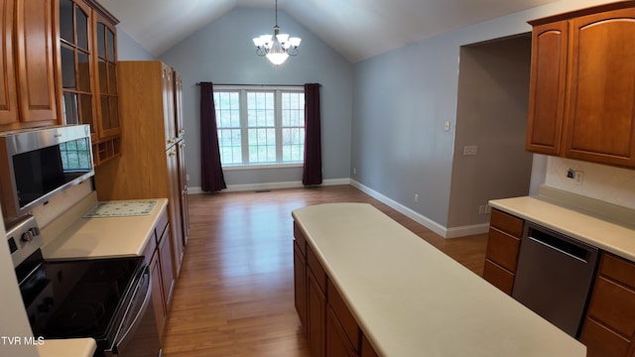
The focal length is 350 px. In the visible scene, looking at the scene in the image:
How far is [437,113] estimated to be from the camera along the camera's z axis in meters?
4.62

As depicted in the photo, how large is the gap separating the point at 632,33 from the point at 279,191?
5.81 m

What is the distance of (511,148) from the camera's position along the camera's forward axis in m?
4.59

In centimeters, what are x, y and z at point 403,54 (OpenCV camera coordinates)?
(130, -189, 534)

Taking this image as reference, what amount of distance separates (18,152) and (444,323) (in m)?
1.59

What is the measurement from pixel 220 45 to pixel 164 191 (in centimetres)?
439

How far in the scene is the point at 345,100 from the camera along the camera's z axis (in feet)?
24.3

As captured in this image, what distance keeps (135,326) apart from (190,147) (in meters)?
5.56

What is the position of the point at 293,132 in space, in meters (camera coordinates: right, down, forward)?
(-0.52, -0.98, 7.45)

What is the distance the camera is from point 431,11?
4008 mm

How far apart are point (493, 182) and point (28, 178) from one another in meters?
4.74

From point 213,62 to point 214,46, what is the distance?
1.00 feet

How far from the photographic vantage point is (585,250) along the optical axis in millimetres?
2180

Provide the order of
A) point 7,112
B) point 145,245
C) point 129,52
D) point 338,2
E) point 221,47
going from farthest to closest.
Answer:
point 221,47
point 338,2
point 129,52
point 145,245
point 7,112

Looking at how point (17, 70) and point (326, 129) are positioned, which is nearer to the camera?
point (17, 70)

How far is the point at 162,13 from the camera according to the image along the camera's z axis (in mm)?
4160

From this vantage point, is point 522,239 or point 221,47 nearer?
point 522,239

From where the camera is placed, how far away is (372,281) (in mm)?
1571

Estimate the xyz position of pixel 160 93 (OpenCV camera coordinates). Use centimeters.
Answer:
(-134, -72, 300)

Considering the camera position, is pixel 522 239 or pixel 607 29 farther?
pixel 522 239

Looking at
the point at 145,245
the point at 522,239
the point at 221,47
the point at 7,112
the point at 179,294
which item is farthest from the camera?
the point at 221,47

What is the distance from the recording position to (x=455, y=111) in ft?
14.0

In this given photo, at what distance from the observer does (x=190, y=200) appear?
21.2 ft
